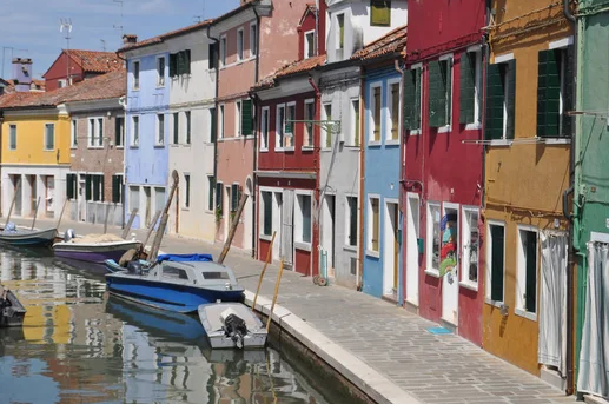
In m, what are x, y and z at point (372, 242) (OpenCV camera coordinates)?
(1.69, 0.99, 25.62)

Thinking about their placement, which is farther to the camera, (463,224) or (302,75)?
(302,75)

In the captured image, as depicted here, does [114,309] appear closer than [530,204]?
No

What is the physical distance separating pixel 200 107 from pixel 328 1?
49.6 feet

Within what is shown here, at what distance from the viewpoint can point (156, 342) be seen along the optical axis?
2372 cm

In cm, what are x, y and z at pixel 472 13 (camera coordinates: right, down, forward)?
(303, -339, 1865)

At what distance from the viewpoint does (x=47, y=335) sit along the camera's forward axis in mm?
24399

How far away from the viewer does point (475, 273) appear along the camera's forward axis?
18.9 meters

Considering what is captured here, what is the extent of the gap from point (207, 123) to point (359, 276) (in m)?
18.0

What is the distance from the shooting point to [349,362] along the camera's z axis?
55.7ft

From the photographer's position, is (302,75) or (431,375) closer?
(431,375)

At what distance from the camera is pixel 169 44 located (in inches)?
1797

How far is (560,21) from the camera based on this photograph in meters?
14.9

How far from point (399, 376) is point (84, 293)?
18469 mm

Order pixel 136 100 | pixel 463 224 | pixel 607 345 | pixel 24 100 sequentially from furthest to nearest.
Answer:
pixel 24 100, pixel 136 100, pixel 463 224, pixel 607 345

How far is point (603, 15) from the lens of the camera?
13.5 metres

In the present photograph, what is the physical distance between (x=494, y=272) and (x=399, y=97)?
6999 millimetres

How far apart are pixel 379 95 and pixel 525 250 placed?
31.2 feet

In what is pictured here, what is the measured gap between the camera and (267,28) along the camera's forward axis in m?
36.3

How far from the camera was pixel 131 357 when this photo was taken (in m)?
21.8

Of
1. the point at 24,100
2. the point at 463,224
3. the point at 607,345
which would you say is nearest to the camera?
the point at 607,345

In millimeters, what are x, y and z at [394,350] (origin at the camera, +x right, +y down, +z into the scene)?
(1567, 2598, 18075)

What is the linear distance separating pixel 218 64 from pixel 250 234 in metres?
7.91
